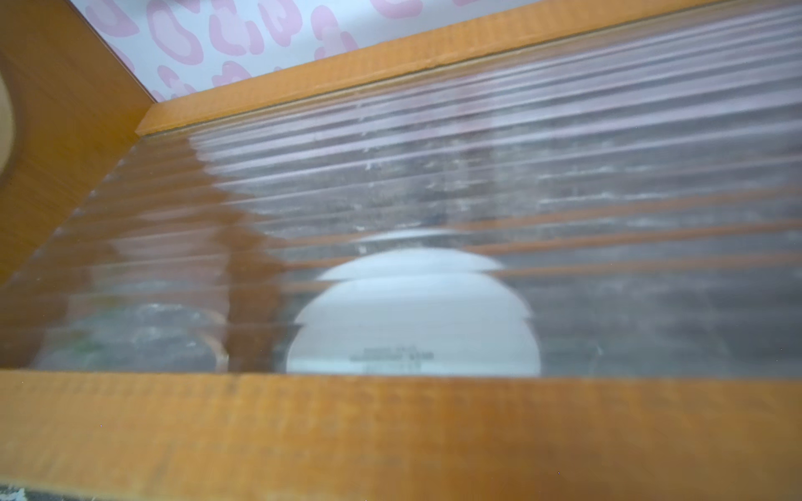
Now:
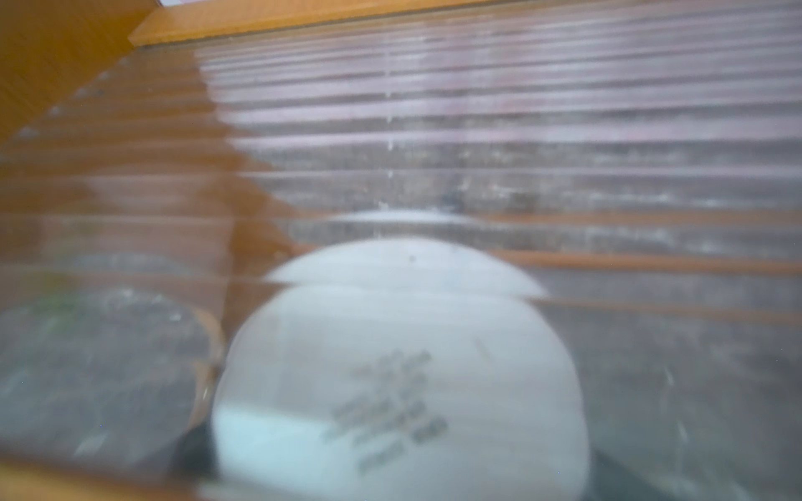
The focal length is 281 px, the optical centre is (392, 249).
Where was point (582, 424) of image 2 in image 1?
moved
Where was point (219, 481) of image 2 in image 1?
moved
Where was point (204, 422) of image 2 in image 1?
moved
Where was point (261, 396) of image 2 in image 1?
moved
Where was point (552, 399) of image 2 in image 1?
moved
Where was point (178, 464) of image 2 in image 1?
on the gripper
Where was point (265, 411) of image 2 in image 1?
moved
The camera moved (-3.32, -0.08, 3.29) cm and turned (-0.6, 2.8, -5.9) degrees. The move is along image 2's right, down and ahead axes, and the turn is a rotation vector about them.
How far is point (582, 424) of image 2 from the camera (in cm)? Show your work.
In image 1: it moved, so can't triangulate
Depth ≈ 8.7 cm
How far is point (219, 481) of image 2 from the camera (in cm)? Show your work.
In image 1: it moved, so can't triangulate
Depth ≈ 7.8 cm
